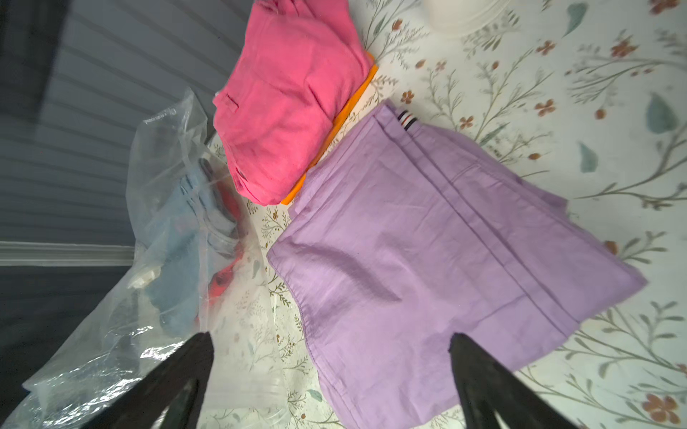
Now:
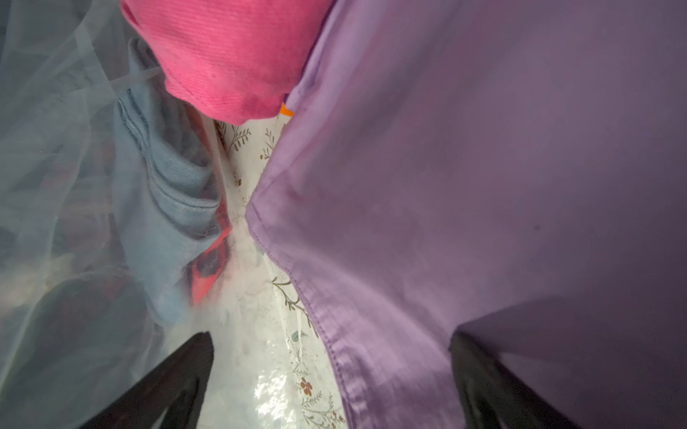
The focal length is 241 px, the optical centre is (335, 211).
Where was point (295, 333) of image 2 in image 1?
[275, 312]
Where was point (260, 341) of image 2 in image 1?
[251, 330]
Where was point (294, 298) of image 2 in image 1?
[274, 288]
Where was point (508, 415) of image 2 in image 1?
on the gripper
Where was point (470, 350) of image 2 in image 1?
on the gripper
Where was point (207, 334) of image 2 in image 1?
on the gripper
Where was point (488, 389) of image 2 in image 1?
on the gripper
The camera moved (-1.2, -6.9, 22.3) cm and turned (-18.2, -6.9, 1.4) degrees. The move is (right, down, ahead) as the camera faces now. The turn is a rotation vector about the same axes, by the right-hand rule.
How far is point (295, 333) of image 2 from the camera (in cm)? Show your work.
In image 1: (275, 312)
Lens distortion: small, but non-square pixels can throw off triangulation
Depth ~ 19.6 cm
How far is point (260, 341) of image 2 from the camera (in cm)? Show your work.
In image 1: (251, 330)
Lens distortion: small, but non-square pixels can throw off triangulation
Depth ~ 24.1 cm
